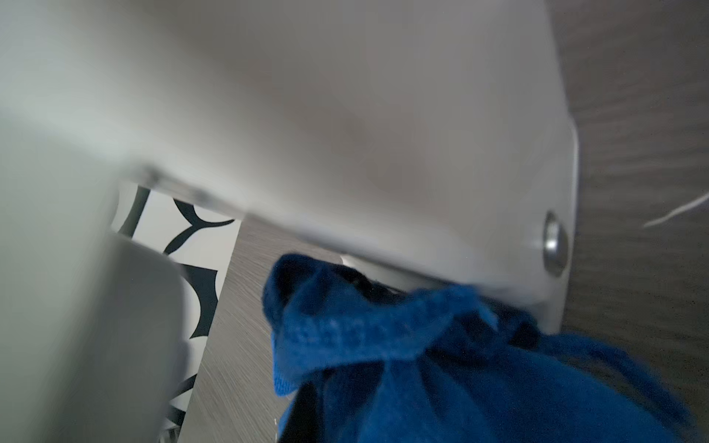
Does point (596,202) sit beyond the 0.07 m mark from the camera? Yep.
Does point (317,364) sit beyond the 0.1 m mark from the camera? Nope.
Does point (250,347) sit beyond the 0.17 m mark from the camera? Yep.
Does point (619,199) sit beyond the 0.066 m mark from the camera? Yep.
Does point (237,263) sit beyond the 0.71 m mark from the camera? Nope.
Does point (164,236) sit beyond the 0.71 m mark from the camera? Nope.
